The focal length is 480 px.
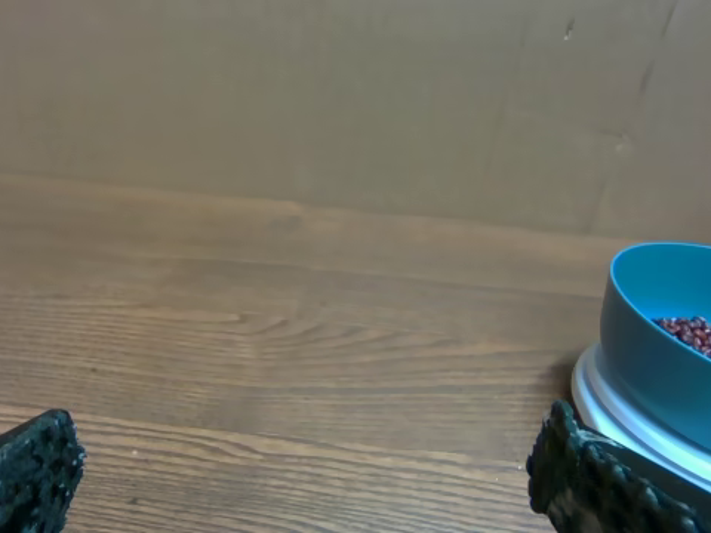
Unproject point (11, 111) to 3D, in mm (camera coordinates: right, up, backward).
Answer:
(-423, 191, -554)

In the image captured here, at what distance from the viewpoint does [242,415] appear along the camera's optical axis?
30.6 cm

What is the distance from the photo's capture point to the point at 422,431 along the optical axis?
31.6 cm

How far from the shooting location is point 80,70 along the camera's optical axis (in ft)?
1.752

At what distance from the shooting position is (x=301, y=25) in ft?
1.706

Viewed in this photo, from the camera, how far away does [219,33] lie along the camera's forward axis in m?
0.521

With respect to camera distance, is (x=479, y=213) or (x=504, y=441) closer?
(x=504, y=441)

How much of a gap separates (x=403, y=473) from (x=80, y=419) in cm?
20.0

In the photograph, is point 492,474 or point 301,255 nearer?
point 492,474

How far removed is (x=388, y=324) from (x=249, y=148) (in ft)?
0.998

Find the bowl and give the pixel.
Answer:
[648,319]

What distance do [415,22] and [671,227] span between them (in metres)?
0.417

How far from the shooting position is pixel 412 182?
610 mm

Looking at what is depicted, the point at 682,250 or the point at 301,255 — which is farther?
the point at 301,255

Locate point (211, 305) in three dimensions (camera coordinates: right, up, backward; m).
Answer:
(-0.124, -0.033, -0.402)

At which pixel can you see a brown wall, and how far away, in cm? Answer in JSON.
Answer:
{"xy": [314, 104], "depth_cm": 56.0}

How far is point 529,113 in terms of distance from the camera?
571mm

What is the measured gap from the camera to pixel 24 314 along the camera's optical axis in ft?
1.170

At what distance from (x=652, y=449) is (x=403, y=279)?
244 mm
